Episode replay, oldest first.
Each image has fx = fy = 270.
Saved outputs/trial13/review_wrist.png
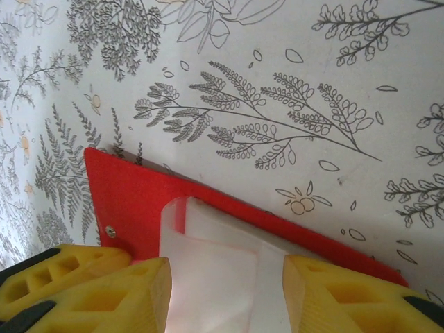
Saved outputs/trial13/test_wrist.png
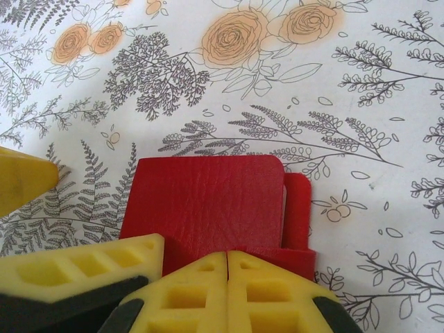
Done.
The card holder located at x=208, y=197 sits 1 in from the gripper's fingertips.
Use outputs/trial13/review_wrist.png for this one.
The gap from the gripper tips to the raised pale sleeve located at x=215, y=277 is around 1 in.
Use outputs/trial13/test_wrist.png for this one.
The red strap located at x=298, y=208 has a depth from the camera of 4 in.
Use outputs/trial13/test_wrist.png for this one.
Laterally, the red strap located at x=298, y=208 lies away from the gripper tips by 1 in right.
